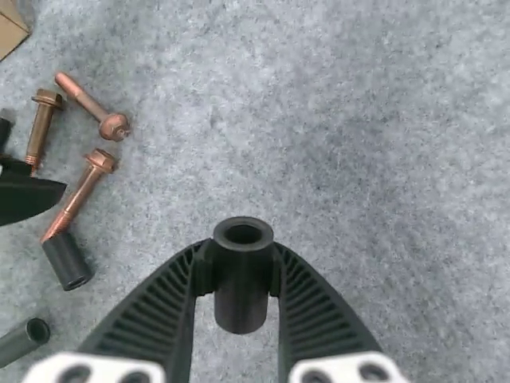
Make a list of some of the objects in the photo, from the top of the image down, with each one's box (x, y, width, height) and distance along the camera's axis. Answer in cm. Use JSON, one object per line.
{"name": "cardboard box", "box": [0, 0, 29, 61], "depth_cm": 26.5}
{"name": "copper bolt", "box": [55, 72, 75, 69], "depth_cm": 23.6}
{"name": "copper bolt", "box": [25, 89, 38, 84], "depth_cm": 25.1}
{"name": "copper bolt", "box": [41, 148, 76, 95], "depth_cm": 23.7}

